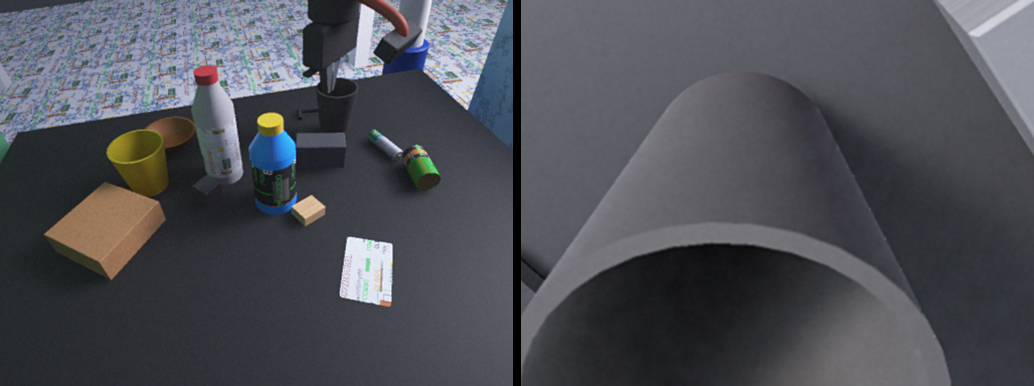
Of the pair the cup seen at (730, 312) and pixel (607, 259), the one farther out is the cup seen at (730, 312).
The estimated depth of pixel (719, 347) from the camera is 15.4 cm.
The range from the camera to pixel (798, 334) is 15.3 cm.
The z-distance from the camera to pixel (669, 62) is 16.7 cm.
Pixel (1004, 233) sits 19.2 cm from the camera.
